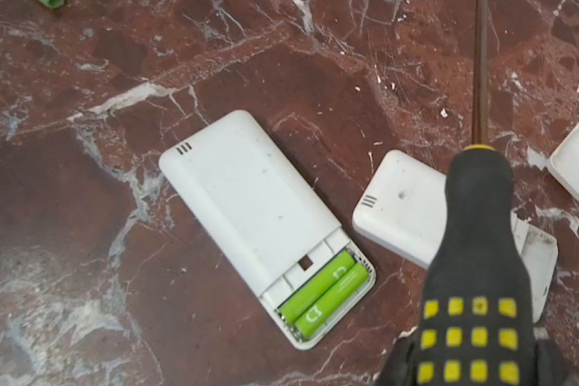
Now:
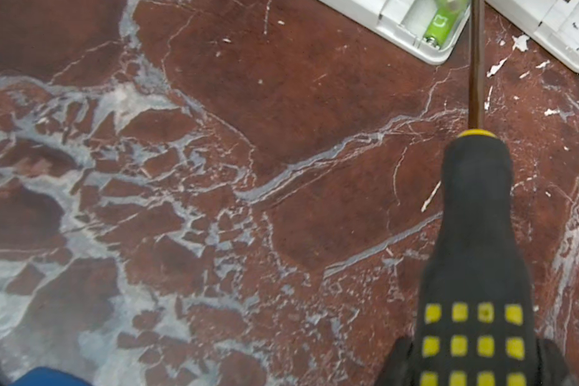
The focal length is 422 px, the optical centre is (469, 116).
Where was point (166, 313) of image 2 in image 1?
out of view
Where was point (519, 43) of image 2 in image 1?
hidden
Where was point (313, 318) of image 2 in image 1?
out of view
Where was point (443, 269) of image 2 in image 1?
on the gripper
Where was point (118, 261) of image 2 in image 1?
out of view
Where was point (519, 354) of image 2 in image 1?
on the gripper
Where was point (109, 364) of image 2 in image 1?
out of view
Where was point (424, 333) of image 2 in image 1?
on the gripper
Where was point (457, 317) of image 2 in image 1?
on the gripper
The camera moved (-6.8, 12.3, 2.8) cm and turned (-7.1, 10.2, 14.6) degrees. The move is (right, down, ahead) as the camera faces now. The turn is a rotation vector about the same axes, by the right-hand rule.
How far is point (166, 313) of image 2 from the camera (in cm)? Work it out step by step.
Same point in image 1: out of view, so can't triangulate
Depth by eye ≈ 13.5 cm
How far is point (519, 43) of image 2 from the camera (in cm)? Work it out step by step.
Same point in image 1: hidden, so can't triangulate
Depth by eye ≈ 23.3 cm
